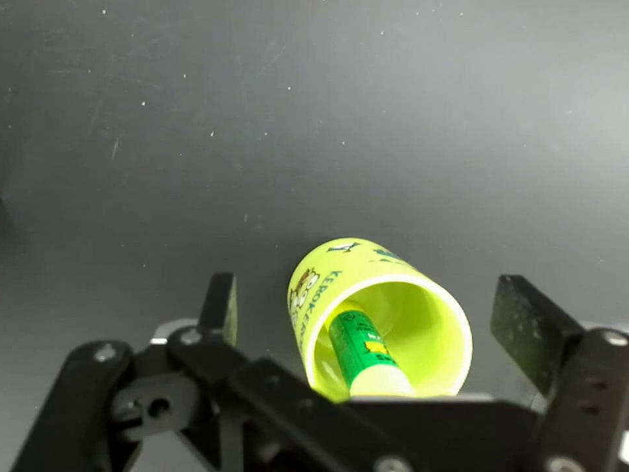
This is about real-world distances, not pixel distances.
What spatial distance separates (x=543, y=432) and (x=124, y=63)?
28.9 centimetres

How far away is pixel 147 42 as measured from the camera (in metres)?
0.28

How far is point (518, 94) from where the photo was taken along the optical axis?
1.078ft

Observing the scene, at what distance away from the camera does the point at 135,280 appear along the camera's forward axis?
0.31m

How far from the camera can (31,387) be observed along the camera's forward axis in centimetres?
31.7

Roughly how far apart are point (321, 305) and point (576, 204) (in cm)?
21.8

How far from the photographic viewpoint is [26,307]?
30.5cm

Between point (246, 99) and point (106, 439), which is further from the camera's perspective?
point (246, 99)

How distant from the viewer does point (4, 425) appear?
1.047ft

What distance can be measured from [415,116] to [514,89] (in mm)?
68

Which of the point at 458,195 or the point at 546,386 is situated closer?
the point at 546,386

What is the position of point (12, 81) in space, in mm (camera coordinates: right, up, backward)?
(-181, 93, -276)

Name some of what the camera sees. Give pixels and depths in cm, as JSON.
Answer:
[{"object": "glue stick", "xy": [360, 344], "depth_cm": 27.0}, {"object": "mug", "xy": [354, 263], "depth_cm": 26.4}]

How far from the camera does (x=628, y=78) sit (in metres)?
0.34

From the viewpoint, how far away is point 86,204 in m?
0.30

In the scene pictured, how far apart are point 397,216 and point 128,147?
182 millimetres

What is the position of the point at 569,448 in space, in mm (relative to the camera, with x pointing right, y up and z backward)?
(39, -32, -76)

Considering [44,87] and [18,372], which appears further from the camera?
[18,372]
